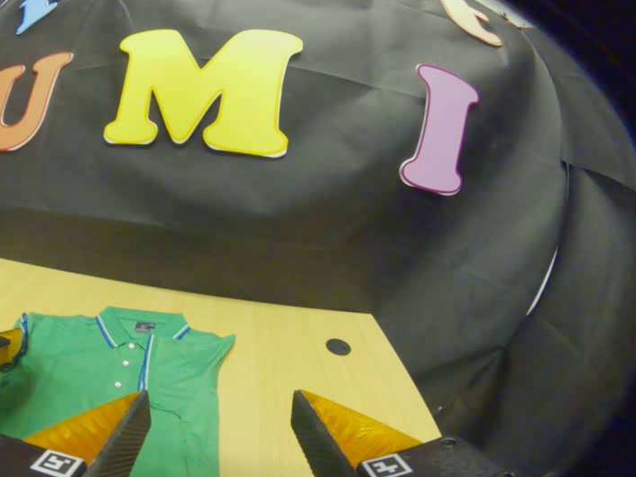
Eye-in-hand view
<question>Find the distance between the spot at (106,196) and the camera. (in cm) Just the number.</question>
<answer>44.3</answer>
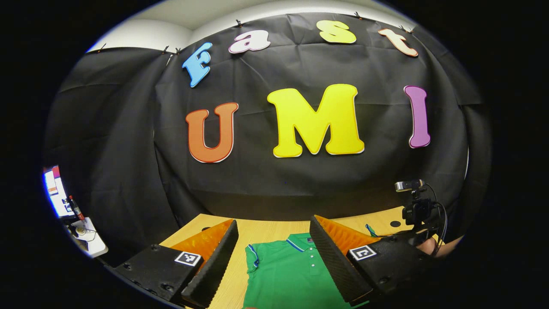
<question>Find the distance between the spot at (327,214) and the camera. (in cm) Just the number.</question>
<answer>54.1</answer>
